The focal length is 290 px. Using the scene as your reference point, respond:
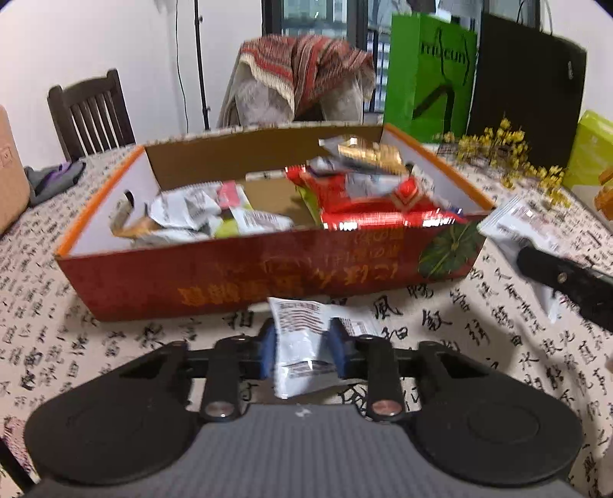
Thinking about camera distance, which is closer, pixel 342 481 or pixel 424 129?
pixel 342 481

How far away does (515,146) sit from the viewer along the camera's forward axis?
0.424 m

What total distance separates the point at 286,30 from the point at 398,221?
2039mm

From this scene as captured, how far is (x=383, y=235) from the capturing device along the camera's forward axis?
0.173 m

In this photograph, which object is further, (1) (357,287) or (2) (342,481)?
(1) (357,287)

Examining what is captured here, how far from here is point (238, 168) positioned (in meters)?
0.358

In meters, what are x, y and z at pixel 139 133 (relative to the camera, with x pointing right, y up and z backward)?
(-0.802, 0.598, -1.139)

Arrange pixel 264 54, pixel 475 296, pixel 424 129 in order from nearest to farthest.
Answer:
pixel 475 296 → pixel 424 129 → pixel 264 54

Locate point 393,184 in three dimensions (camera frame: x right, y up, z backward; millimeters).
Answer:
(56, 45, -170)

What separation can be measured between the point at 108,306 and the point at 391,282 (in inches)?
8.57

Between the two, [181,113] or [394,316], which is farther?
[181,113]

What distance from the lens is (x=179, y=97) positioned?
1.469m

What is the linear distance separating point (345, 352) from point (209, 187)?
0.615 feet

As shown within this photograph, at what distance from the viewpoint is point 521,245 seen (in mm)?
137

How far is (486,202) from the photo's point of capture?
193mm

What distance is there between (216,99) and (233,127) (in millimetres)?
650

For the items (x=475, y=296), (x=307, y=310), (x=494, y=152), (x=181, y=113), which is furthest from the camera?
(x=181, y=113)

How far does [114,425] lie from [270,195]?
30.9 cm

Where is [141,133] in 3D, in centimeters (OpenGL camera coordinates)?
(-80.5, 60.5, -116.2)

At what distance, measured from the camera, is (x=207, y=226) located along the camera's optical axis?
0.725 ft

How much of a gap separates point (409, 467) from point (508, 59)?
662mm

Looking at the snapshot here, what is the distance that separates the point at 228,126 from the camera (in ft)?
3.497

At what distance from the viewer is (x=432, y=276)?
0.714 ft
